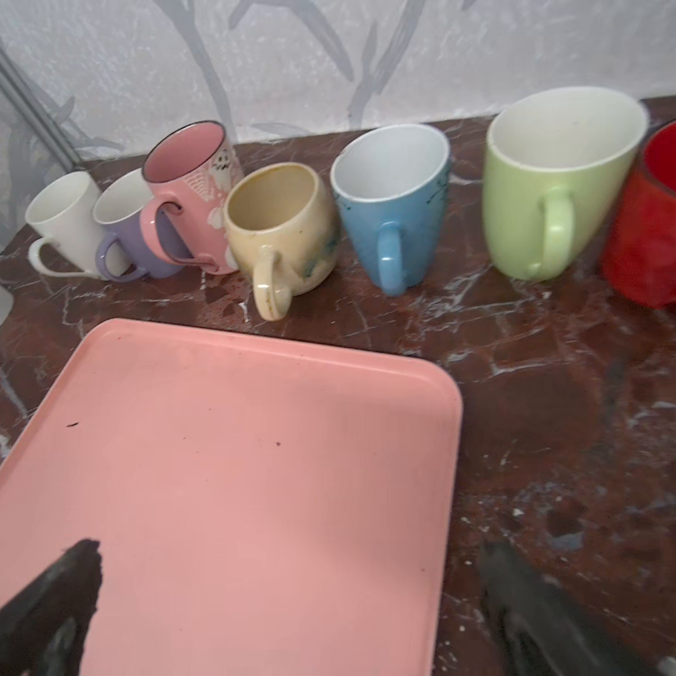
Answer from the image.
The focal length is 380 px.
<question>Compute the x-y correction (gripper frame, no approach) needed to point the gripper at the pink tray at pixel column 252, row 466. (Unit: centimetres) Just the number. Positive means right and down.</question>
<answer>-2.2, 12.2</answer>
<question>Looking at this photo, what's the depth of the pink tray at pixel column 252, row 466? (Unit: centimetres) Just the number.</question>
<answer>29.0</answer>
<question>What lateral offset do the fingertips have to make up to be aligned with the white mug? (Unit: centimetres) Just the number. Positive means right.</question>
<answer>-23.0</answer>
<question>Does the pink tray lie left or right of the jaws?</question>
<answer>left</answer>
